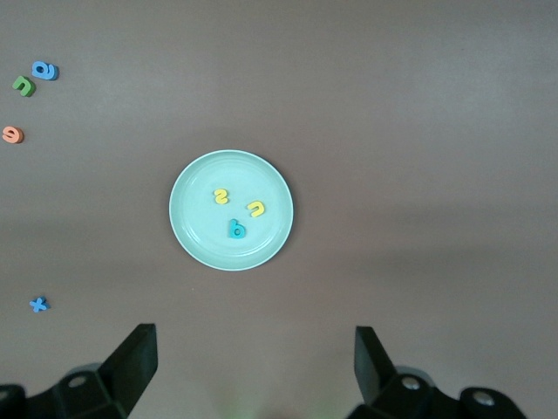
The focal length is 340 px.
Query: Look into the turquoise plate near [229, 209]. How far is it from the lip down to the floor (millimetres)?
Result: 16
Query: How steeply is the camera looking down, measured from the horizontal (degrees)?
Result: 78
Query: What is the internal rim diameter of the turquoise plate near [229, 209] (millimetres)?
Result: 187
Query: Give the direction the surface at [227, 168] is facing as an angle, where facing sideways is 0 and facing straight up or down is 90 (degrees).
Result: 80
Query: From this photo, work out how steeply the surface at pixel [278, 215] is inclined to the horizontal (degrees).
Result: 18
